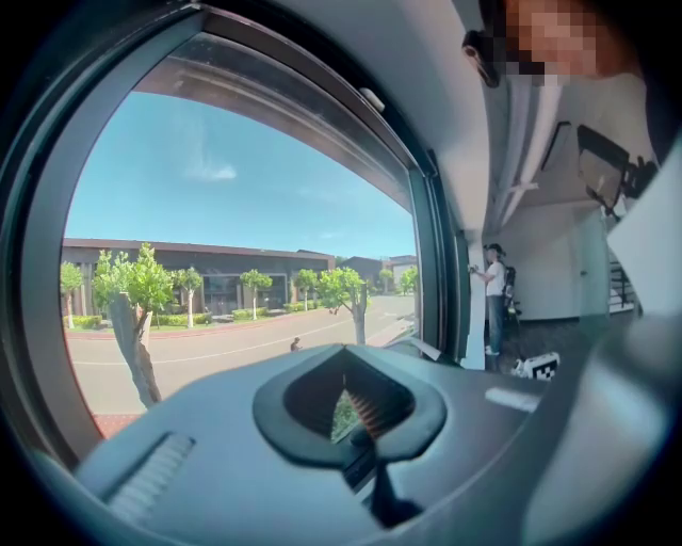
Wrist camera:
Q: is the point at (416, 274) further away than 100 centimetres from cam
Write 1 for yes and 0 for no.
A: 0
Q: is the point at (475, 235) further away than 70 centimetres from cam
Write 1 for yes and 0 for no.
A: 1
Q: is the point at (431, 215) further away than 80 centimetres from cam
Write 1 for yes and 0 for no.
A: 0
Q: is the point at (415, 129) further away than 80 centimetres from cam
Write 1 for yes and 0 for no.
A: 0
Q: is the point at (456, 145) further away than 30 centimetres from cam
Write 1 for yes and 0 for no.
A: 1
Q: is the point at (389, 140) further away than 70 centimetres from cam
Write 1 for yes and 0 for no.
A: 0
